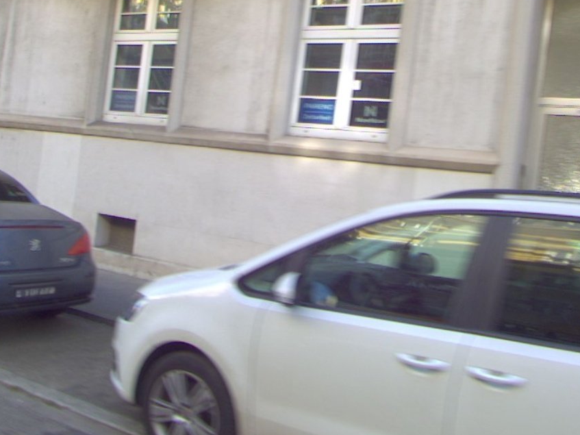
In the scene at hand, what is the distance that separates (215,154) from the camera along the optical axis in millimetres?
8663

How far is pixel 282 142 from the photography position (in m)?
8.07

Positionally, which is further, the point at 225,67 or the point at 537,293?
the point at 225,67

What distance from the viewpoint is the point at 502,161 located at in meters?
6.72

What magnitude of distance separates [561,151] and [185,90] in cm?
474

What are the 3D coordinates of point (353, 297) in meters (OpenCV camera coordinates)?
(0.34, 0.41, 3.61)

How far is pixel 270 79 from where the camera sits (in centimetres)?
831

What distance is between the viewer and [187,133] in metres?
8.86

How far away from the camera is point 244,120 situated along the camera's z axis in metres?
8.48

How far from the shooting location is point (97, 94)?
9.80 meters

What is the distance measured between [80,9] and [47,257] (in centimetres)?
545

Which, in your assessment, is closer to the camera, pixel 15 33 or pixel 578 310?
pixel 578 310

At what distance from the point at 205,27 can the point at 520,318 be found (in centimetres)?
689

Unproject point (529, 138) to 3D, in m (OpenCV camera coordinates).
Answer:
(2.54, -0.80, 7.12)

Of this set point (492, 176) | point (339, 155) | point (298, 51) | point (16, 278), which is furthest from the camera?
point (298, 51)

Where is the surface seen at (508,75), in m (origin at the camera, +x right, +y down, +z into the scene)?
(2.19, -1.37, 6.73)

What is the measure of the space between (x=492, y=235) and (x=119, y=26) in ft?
26.6

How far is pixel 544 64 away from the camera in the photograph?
716 centimetres

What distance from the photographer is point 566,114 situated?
23.1 feet

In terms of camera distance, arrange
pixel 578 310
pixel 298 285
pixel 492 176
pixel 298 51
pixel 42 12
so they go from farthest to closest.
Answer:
pixel 42 12 > pixel 298 51 > pixel 492 176 > pixel 298 285 > pixel 578 310

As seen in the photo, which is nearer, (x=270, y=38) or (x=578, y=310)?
(x=578, y=310)

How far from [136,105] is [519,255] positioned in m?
7.49

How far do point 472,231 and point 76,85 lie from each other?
8223mm
